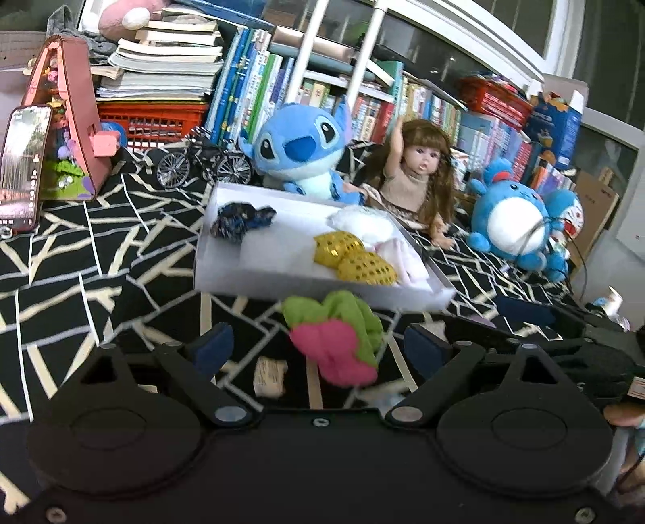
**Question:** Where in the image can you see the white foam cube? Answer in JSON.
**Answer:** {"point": null}

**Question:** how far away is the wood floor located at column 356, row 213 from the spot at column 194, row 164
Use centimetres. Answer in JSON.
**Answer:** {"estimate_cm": null}

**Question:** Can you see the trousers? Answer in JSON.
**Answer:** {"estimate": false}

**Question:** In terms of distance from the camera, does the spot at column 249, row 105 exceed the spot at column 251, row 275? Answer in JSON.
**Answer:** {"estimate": true}

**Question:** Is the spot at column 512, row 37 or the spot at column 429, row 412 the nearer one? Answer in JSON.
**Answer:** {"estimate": "spot at column 429, row 412"}

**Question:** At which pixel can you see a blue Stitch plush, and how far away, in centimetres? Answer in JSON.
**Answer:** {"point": [298, 148], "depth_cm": 43.4}

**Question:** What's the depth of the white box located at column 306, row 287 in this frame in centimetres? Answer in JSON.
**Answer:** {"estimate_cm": 29.3}

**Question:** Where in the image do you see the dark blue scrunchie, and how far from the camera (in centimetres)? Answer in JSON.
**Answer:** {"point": [241, 220], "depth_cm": 30.3}

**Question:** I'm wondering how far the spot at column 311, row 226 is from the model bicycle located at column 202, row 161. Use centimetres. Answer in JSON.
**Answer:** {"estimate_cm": 22.7}

